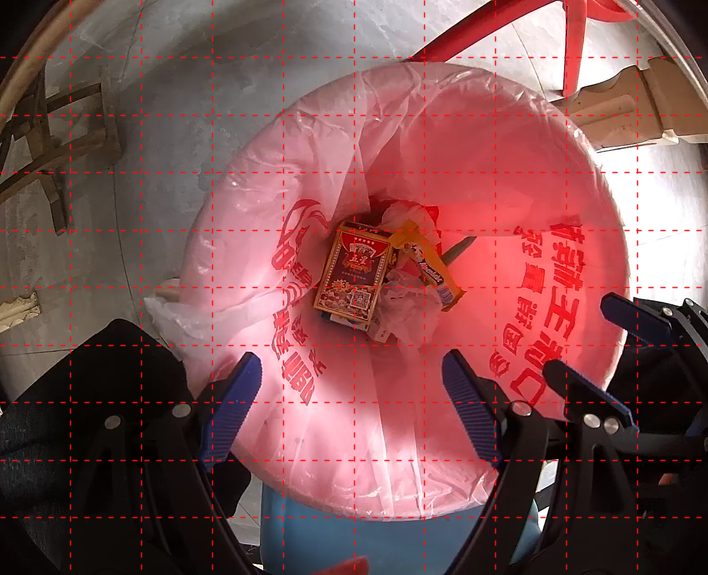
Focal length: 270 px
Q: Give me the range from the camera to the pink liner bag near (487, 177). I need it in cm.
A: 16.2 centimeters.
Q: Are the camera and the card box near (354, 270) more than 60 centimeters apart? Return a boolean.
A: False
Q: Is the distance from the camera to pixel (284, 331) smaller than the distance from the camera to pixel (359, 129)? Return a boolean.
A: False
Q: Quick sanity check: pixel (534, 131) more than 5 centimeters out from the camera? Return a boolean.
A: True
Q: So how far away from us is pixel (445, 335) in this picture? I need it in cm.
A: 30.3 centimeters.
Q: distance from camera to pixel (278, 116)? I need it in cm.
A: 8.0 centimeters.
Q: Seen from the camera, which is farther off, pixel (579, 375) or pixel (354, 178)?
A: Pixel (354, 178).
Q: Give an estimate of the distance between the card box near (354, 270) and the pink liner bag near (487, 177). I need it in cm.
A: 15.7 centimeters.
